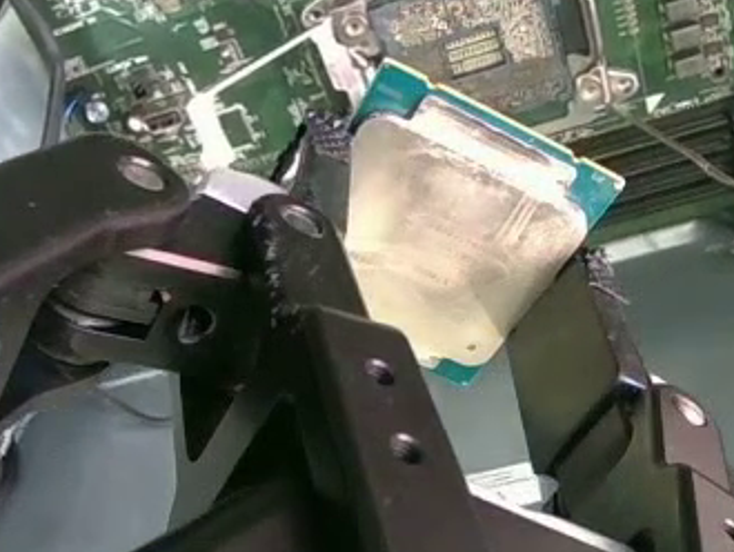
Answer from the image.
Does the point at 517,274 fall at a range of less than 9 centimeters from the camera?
no
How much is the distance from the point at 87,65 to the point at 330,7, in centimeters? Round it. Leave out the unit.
9
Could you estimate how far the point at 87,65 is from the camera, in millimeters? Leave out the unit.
311
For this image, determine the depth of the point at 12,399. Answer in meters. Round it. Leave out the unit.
0.09
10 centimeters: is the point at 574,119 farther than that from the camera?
yes
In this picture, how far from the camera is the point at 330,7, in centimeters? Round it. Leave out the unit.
29
